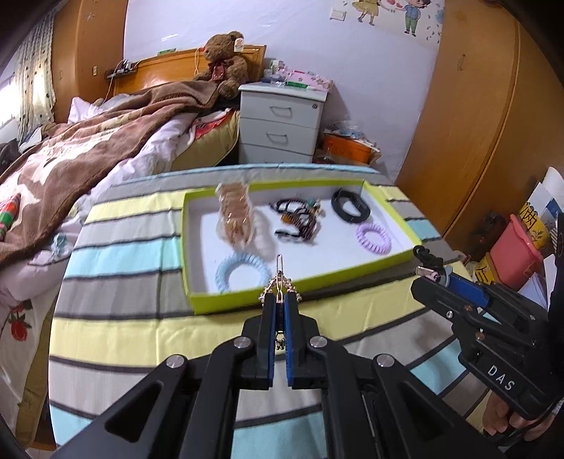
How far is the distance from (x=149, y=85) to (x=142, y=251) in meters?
1.82

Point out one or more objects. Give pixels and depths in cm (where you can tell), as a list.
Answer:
- striped cloth (123, 339): 14.7 cm
- gold clip (280, 278)
- pale chain hair clip (235, 215)
- blue coil band (239, 270)
- green tray (246, 298): 17.9 cm

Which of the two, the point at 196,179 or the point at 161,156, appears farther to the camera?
the point at 161,156

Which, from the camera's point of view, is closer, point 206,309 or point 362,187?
point 206,309

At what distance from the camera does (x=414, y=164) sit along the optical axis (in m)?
1.06

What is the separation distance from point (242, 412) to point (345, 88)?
1.48 m

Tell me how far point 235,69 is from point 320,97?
464 millimetres

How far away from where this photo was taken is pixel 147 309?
0.17 m

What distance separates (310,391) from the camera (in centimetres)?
14.5

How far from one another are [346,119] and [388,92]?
349 millimetres

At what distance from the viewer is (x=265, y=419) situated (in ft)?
0.41

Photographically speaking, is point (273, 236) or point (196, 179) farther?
point (196, 179)

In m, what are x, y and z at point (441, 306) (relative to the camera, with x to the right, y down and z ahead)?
(0.108, 0.042, 0.111)

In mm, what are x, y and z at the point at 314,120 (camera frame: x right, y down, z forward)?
(159, -547, 857)

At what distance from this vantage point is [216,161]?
900 mm

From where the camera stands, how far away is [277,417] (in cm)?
12.8

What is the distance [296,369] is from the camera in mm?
67

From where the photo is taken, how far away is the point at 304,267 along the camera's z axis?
0.756ft
